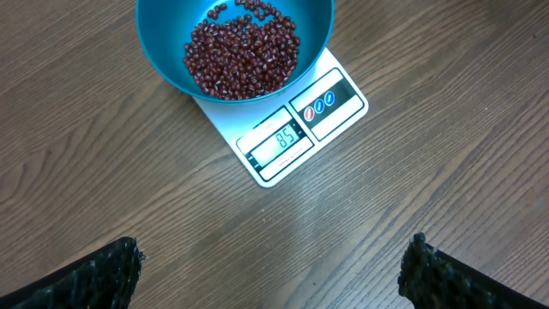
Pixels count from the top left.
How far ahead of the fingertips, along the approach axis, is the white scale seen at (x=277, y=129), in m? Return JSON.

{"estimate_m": 0.214}

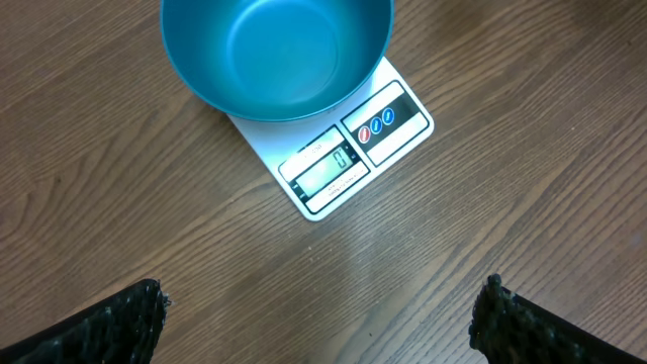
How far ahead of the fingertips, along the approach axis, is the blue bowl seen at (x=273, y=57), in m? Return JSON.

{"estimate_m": 0.246}

